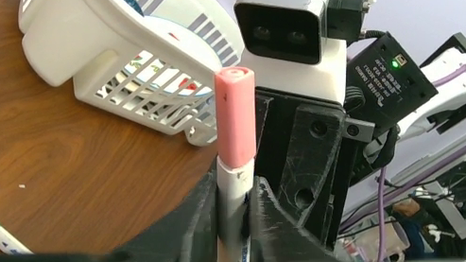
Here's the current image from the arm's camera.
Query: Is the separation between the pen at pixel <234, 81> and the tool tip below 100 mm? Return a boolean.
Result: true
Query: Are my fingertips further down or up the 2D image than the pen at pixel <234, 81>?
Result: down
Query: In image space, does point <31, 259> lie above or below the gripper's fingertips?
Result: below
